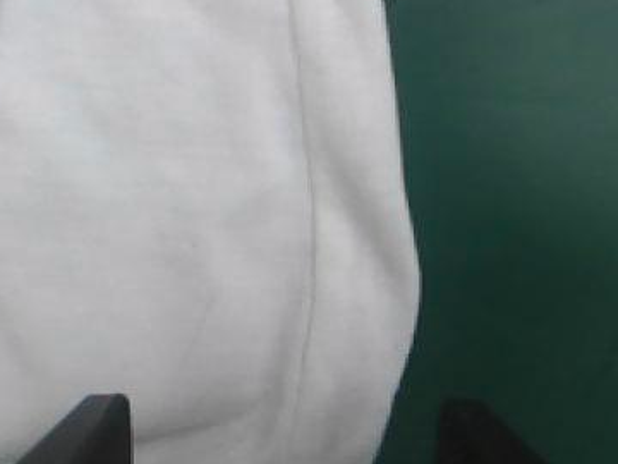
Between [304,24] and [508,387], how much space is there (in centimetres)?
7.4

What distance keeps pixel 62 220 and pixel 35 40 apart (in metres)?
0.031

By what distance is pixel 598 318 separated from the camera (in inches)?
5.91

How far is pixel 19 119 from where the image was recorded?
0.146 metres

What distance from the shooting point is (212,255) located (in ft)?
0.491

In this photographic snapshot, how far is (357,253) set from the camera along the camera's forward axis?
147mm

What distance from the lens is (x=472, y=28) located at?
0.454 ft

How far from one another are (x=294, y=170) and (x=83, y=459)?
0.066 m

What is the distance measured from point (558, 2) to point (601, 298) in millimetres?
50

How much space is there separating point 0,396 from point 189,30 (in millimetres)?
75

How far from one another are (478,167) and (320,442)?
5.6 centimetres

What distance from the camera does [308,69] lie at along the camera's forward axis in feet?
0.460

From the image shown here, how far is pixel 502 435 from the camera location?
0.350 ft

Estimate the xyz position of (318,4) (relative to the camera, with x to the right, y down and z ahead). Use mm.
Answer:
(1, -37, 138)

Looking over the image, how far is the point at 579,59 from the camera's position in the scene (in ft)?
0.454

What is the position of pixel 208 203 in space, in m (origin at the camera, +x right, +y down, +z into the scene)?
(-0.018, -0.005, 0.148)

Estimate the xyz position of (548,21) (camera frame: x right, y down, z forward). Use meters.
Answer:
(0.038, -0.033, 0.137)

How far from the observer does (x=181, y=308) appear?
0.151 metres
